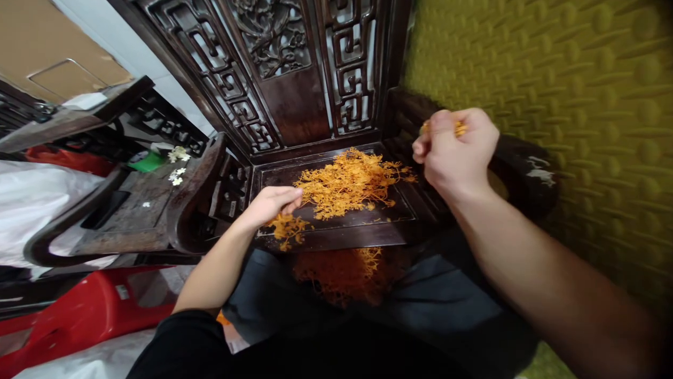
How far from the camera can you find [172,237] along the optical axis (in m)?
0.27

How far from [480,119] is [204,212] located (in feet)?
2.06

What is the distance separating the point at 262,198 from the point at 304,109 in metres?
0.43

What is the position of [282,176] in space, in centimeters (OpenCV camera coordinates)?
(-21.6, -6.8, 64.6)

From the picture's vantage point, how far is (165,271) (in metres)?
0.75

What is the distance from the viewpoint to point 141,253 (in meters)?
0.46

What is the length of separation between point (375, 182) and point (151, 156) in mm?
791

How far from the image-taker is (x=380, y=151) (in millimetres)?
696

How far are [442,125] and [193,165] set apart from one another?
633 mm

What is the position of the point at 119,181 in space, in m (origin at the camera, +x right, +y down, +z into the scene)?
(-0.786, -0.038, 0.438)

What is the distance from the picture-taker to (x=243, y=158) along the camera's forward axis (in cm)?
63.1

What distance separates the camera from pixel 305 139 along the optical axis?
1.993 ft

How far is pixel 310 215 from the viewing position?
0.53m

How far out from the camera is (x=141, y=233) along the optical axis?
0.32 m

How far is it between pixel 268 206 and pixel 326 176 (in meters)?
0.32

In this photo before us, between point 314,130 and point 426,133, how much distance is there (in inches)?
16.66

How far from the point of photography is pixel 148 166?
474mm

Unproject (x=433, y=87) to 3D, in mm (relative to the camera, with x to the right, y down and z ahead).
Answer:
(224, -327, 482)
